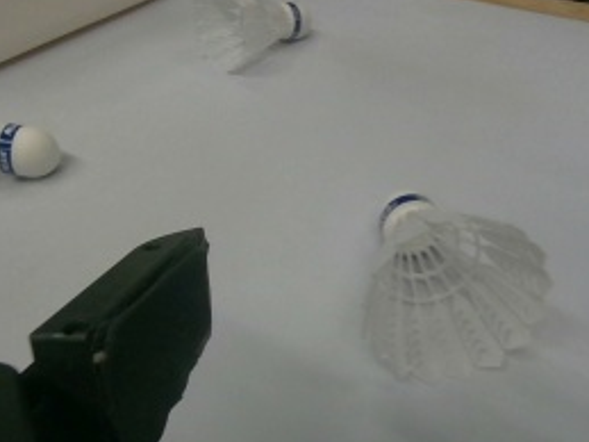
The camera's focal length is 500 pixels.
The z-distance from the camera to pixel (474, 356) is 6.9 inches.
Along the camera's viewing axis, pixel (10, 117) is 13.1 inches out.
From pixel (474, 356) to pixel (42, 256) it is 7.6 inches.
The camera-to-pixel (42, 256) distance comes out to 9.4 inches.
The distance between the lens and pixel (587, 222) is 8.6 inches.
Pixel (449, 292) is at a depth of 7.5 inches.
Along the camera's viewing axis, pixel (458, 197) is 9.4 inches out.
